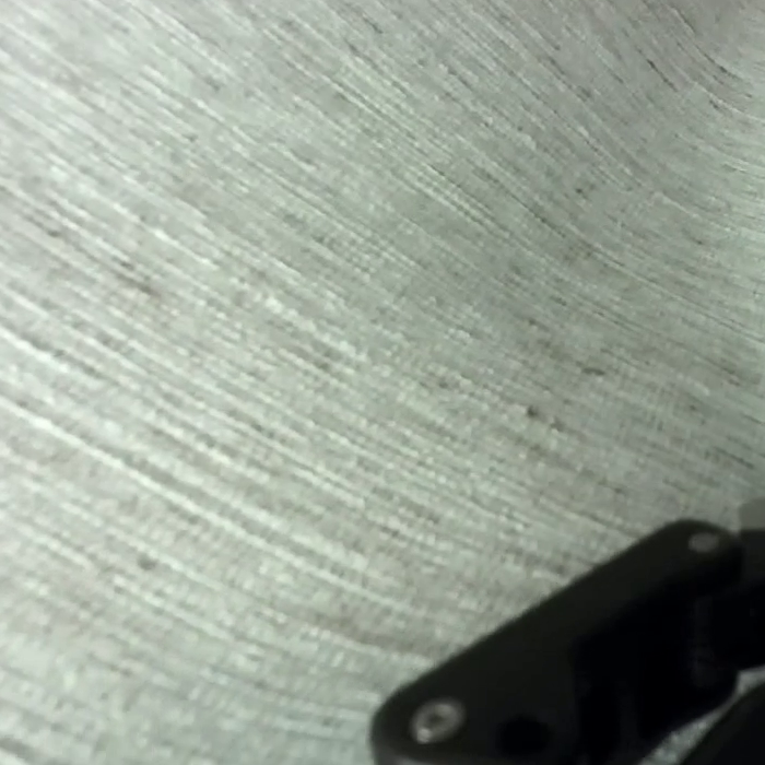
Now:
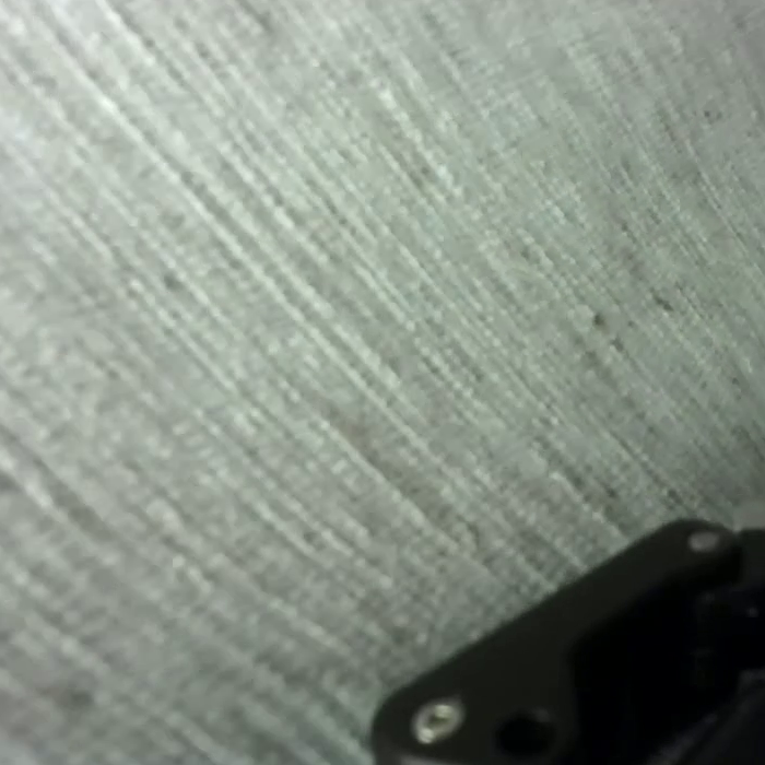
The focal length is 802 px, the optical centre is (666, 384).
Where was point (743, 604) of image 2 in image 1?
on the gripper
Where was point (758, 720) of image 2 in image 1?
on the gripper
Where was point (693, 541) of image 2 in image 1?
on the gripper
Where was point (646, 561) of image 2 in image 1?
on the gripper
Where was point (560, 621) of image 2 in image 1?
on the gripper
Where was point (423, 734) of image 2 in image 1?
on the gripper
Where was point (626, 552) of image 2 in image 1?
on the gripper
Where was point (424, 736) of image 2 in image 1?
on the gripper
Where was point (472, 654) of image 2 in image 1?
on the gripper
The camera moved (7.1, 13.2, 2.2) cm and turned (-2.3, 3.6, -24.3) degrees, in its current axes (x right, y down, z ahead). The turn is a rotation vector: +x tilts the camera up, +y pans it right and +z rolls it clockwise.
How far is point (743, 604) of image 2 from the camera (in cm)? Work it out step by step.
Same point in image 1: it moves with the camera, so can't triangulate
Depth by eye ≈ 12.1 cm
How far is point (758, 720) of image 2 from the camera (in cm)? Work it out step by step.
Same point in image 1: it moves with the camera, so can't triangulate
Depth by eye ≈ 8.8 cm
